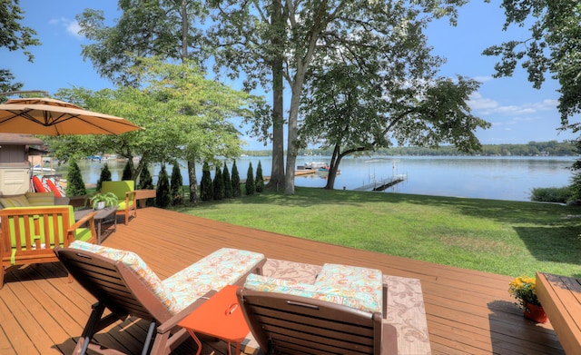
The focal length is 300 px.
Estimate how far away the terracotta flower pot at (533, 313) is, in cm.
262.7
